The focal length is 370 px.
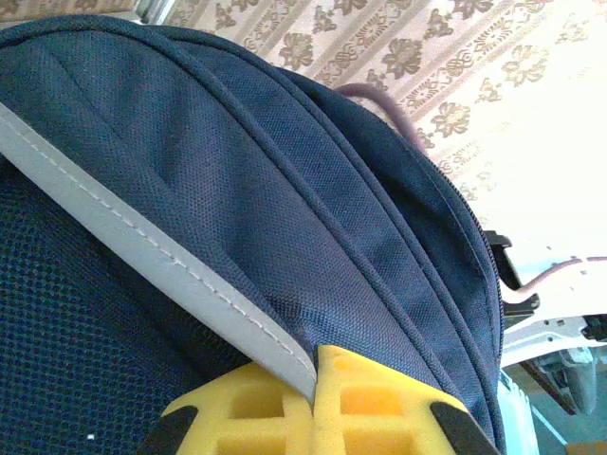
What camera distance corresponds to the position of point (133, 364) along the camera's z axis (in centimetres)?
8.8

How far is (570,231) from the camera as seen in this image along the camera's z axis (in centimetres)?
71.6

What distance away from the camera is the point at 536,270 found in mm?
266

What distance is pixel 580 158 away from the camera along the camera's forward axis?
642 millimetres

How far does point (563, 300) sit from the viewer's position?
26.6 centimetres

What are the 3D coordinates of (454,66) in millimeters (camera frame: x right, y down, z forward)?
(252, -275, 625)

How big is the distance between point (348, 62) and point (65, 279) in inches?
26.66

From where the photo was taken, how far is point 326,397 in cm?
6.5

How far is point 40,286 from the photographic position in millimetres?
88

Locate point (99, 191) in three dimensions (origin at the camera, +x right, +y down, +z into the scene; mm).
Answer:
(-41, -7, 73)

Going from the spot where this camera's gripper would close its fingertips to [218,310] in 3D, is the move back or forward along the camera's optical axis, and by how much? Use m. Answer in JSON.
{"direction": "back", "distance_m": 0.022}

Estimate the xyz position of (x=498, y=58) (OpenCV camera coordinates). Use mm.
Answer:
(314, -279, 600)

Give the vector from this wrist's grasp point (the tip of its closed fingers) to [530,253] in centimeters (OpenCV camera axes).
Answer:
(16.5, -1.5, 18.0)

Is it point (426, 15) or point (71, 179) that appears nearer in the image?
point (71, 179)

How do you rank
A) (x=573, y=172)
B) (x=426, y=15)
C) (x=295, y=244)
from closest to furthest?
(x=295, y=244) → (x=426, y=15) → (x=573, y=172)

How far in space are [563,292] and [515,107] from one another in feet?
1.56

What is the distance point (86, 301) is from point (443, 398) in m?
0.08

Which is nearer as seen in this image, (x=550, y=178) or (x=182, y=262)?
(x=182, y=262)

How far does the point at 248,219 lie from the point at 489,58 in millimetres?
660

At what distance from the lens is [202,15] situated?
708 mm

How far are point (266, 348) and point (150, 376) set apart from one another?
3.6 centimetres

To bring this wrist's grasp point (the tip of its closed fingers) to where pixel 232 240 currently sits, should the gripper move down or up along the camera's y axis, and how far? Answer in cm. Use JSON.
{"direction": "up", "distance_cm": 3.1}

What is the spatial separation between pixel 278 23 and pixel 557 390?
57.23 inches

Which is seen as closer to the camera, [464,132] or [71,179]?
[71,179]

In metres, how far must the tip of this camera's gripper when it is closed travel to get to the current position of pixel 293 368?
0.02

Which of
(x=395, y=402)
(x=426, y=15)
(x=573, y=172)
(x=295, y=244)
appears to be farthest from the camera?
(x=573, y=172)

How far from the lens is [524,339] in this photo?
44.9cm
